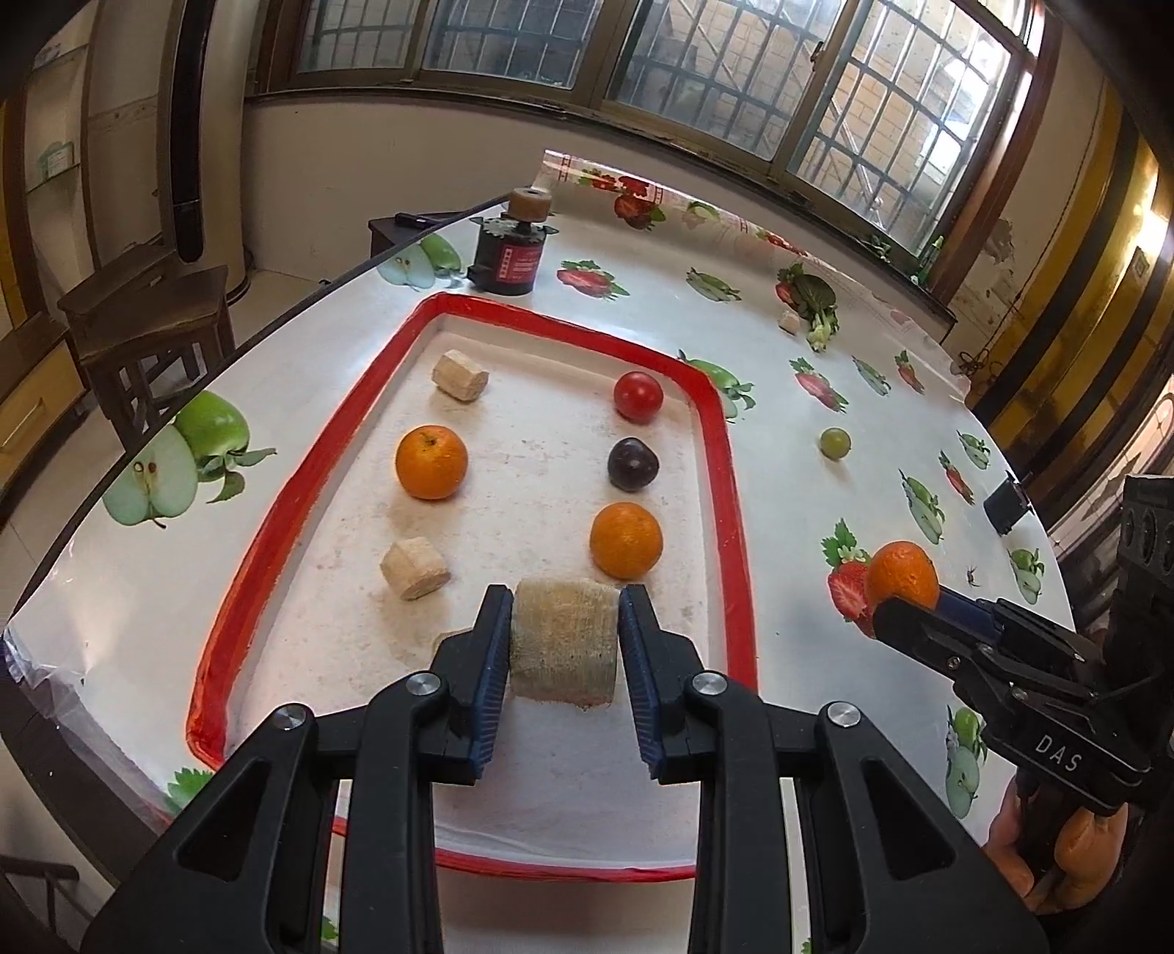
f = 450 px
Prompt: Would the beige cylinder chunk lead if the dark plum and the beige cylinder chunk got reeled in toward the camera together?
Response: Yes.

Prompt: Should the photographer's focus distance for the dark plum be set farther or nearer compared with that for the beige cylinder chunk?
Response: Farther.

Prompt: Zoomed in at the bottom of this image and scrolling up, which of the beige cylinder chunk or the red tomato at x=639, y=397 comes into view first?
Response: The beige cylinder chunk.

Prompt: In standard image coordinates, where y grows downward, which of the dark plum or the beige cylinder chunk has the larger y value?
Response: The beige cylinder chunk.

